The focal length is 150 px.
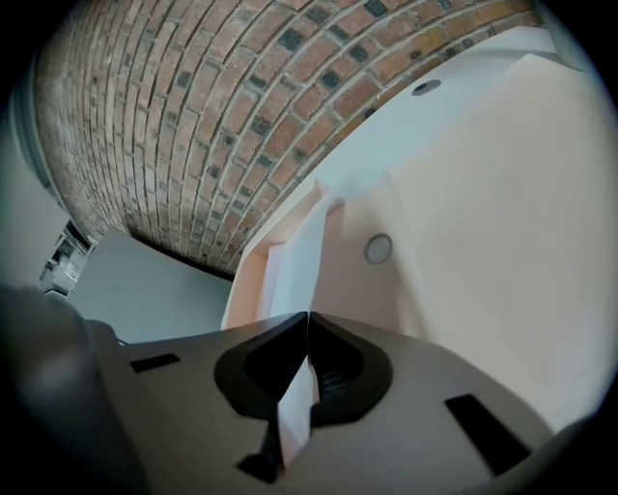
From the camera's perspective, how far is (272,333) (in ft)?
0.255

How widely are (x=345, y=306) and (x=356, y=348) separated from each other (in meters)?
0.055

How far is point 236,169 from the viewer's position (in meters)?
0.348

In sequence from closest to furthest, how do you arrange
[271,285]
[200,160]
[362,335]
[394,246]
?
[362,335] → [394,246] → [271,285] → [200,160]

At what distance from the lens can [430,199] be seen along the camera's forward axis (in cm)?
9.4

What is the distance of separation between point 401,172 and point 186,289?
90.4 centimetres

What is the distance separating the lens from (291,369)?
3.36 inches

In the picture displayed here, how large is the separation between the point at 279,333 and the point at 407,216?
0.415ft

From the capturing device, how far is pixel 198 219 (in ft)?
1.608

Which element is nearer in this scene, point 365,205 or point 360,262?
point 360,262

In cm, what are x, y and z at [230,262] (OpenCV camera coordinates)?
(-44.1, 9.8, 74.0)

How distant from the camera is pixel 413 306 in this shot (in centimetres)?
7.7

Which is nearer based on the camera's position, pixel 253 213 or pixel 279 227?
pixel 279 227

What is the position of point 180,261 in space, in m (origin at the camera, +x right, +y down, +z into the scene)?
(-0.699, 0.091, 0.627)

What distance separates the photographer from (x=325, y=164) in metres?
0.301

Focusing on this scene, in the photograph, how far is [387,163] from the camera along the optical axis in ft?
0.489

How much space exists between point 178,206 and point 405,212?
672 millimetres
